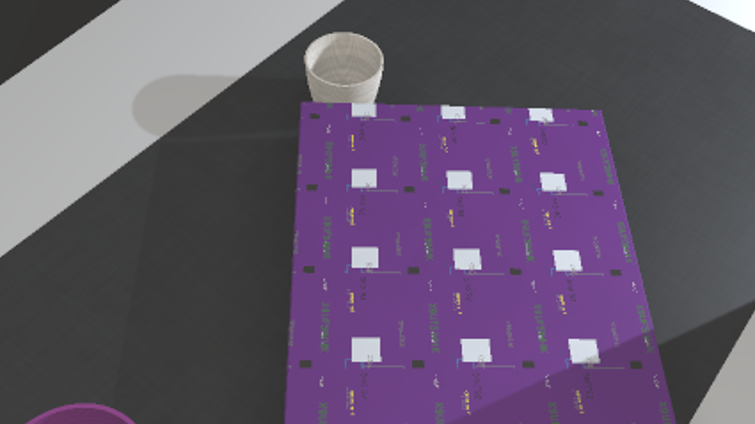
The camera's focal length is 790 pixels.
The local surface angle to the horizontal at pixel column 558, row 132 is 0 deg.
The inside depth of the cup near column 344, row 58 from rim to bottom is 3.5 cm.
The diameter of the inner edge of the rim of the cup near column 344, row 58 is 4.6 cm.
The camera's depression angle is 53 deg.
